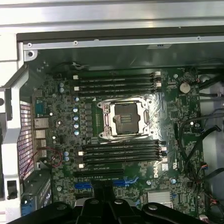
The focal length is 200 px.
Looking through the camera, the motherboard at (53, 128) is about 0.350 m away.
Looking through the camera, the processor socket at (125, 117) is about 0.364 m away.
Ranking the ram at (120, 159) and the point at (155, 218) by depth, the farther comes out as the ram at (120, 159).
